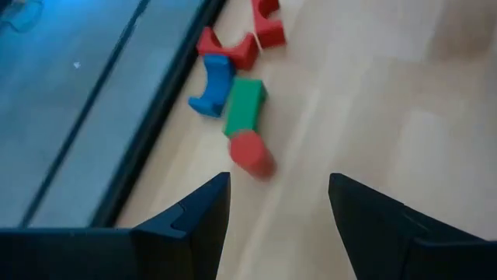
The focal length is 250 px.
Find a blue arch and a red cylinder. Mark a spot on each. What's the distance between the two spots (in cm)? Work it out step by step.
Blue arch: at (210, 89), depth: about 27.6 cm
Red cylinder: at (251, 152), depth: about 19.3 cm
Difference across the image: about 8.0 cm
Depth difference = 27.6 - 19.3 = 8.3 cm
Straight-line distance = sqrt(difference across the image^2 + depth difference^2) = sqrt(8.0^2 + 8.3^2) = 11.5 cm
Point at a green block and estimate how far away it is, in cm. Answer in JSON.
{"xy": [245, 105], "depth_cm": 23.8}
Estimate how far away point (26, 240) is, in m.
0.035
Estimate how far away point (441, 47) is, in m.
0.235
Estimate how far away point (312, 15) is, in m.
0.282
